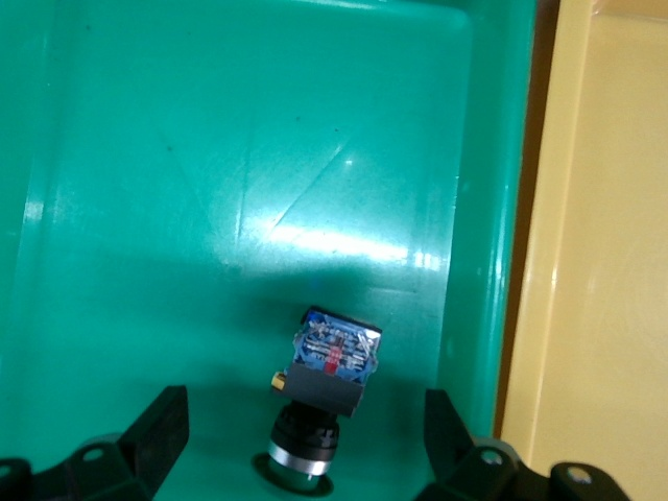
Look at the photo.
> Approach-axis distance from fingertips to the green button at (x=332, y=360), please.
~1.1 centimeters
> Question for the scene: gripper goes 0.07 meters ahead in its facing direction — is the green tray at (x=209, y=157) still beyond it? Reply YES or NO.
NO
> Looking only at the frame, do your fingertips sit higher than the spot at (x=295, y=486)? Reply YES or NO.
YES
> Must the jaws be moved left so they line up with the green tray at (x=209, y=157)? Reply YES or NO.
YES
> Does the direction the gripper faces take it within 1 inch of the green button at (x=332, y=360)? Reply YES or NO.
YES
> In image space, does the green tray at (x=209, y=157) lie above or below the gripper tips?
above
